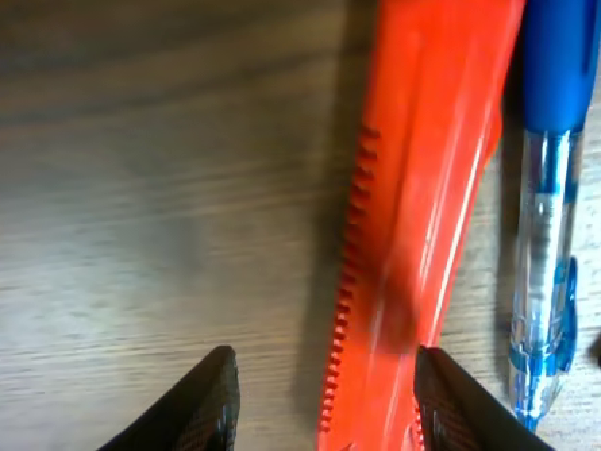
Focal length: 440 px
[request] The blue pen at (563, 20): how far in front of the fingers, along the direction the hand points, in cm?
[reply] 0.7cm.
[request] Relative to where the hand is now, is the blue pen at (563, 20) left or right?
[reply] Right.
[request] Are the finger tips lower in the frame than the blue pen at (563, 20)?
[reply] Yes.
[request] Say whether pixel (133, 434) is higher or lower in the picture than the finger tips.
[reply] Lower.
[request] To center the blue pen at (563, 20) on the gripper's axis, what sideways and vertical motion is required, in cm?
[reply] Right by 3.9cm, then up by 6.9cm.
